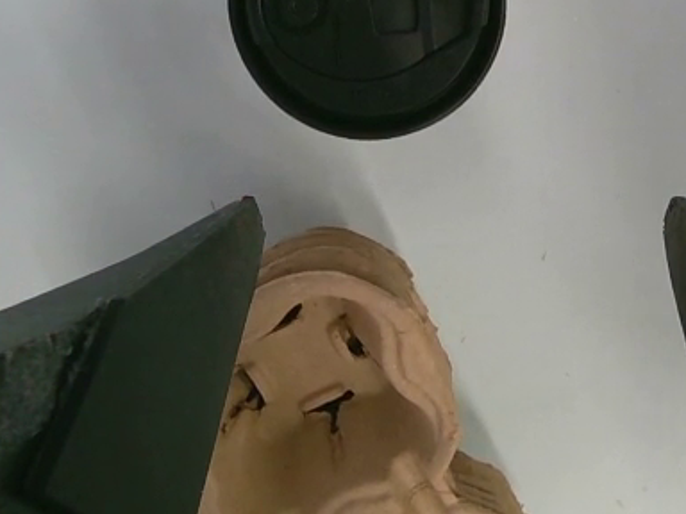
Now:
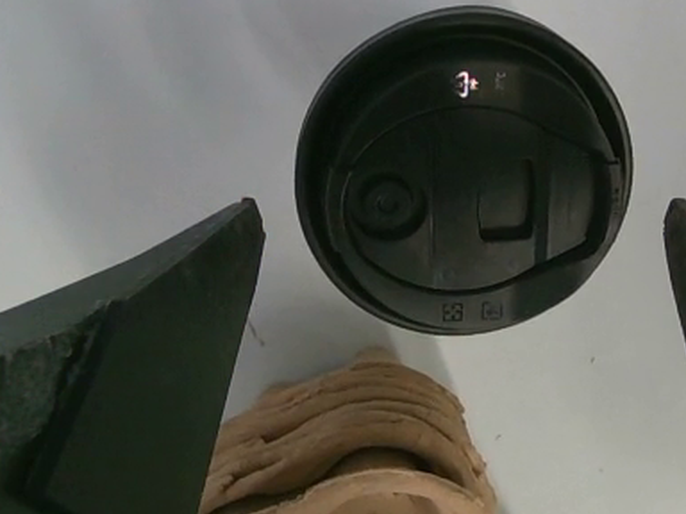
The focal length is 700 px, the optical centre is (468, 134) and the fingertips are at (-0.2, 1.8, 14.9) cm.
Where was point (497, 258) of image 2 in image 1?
[392, 49]
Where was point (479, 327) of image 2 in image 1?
[385, 115]
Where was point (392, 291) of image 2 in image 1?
[308, 81]
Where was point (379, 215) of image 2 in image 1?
[292, 14]
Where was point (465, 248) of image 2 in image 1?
[364, 41]
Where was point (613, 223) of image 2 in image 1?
[481, 9]
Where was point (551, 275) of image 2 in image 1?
[438, 63]
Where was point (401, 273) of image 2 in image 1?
[314, 65]
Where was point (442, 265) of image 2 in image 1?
[346, 56]
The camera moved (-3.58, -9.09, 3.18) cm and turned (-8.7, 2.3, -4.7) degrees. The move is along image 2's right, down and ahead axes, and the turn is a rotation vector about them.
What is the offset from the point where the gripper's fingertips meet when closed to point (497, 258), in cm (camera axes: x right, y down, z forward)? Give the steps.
Match in image 1: (392, 49)
Lens distortion: small
With the camera's turn undone = (392, 49) rotated by (8.7, -2.3, 4.7) degrees = (373, -70)
Disparity in y = -70 - 258 = -328 px
Pixels from centre = -70 - 134 = -204 px
Depth = (focal length × move down - pixels from centre × move ahead) / disparity = (700 × (-9.09) - (-204) × 3.18) / (-328) = (-6363 - (-648.72)) / (-328) = -5714.28 / (-328) = 17.4 cm
Right of the camera = (x - centre x) × depth / focal length = (497 - 468) × 17.4 / 700 = 0.7 cm
Down from the camera = (y - centre y) × depth / focal length = (258 - 134) × 17.4 / 700 = 3.1 cm
From the fingertips = (right, down, depth) - fingertips = (0.7, 3.1, 17.4) - (-0.2, 1.8, 14.9) = (0.9, 1.3, 2.5) cm
Between the fingers? no
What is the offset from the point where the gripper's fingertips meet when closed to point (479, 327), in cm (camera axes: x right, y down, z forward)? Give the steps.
Match in image 1: (385, 115)
Lens distortion: small
With the camera's turn undone = (385, 115) rotated by (8.7, -2.3, 4.7) degrees = (361, -1)
Disparity in y = -1 - 327 = -328 px
Pixels from centre = -1 - 134 = -135 px
Depth = (focal length × move down - pixels from centre × move ahead) / disparity = (700 × (-9.09) - (-135) × 3.18) / (-328) = (-6363 - (-429.3)) / (-328) = -5933.7 / (-328) = 18.1 cm
Right of the camera = (x - centre x) × depth / focal length = (479 - 468) × 18.1 / 700 = 0.3 cm
Down from the camera = (y - centre y) × depth / focal length = (327 - 134) × 18.1 / 700 = 5.0 cm
From the fingertips = (right, down, depth) - fingertips = (0.3, 5.0, 18.1) - (-0.2, 1.8, 14.9) = (0.5, 3.2, 3.2) cm
Between the fingers? no
